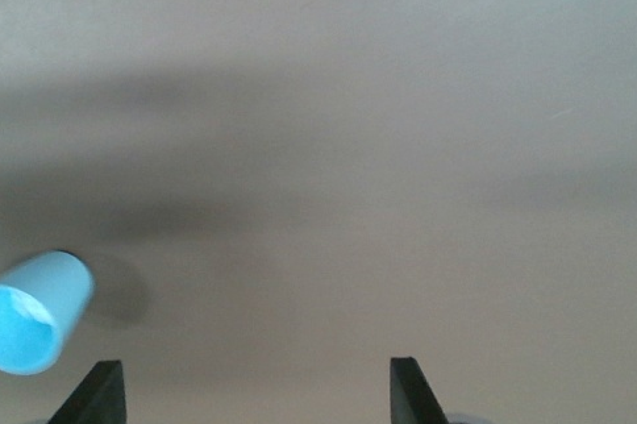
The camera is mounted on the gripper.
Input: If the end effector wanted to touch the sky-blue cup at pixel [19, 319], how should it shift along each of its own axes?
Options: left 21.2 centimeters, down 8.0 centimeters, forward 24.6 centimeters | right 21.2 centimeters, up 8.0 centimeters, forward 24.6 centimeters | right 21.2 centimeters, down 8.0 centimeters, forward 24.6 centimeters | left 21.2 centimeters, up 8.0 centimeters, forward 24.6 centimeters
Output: left 21.2 centimeters, down 8.0 centimeters, forward 24.6 centimeters
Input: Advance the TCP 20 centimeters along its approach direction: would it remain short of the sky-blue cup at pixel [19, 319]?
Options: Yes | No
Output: Yes
